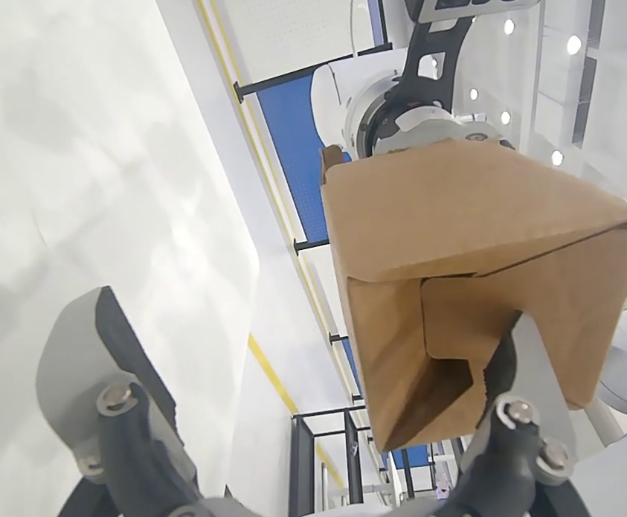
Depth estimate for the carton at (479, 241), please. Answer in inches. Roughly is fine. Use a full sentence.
The camera is separated from the carton at (479, 241) by 4 in.
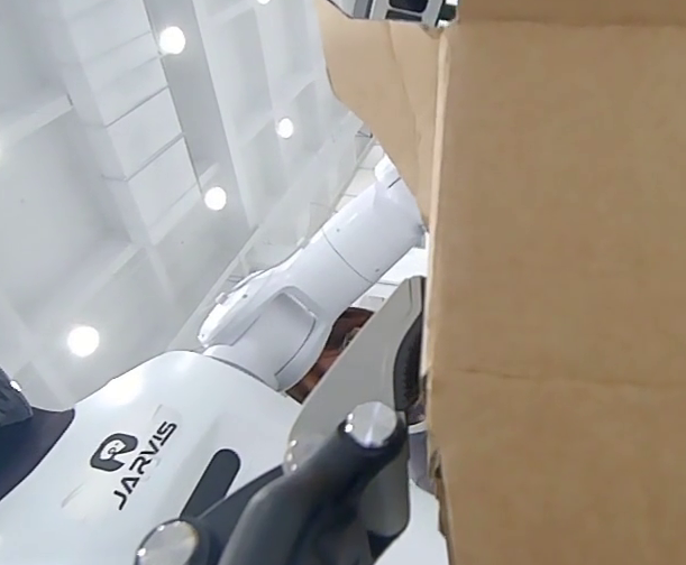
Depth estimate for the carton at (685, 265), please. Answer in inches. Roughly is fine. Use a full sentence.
The camera is separated from the carton at (685, 265) by 3 in.
